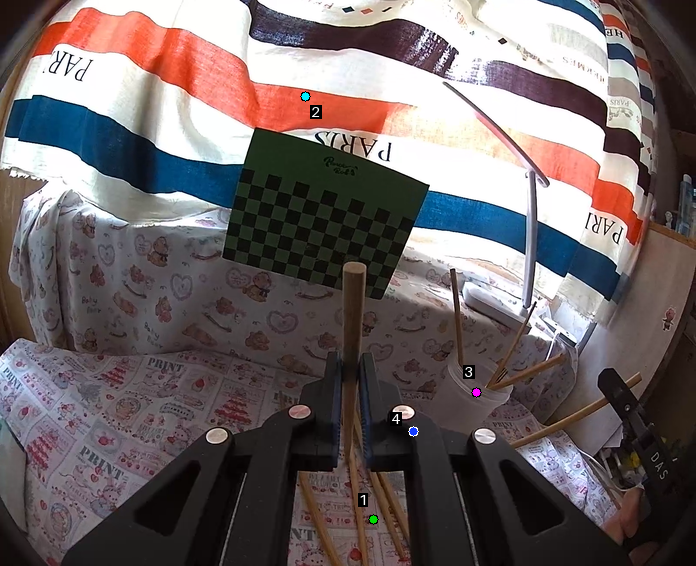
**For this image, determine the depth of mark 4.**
6.7cm.

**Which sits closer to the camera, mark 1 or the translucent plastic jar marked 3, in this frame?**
Mark 1.

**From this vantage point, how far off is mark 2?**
24.7cm.

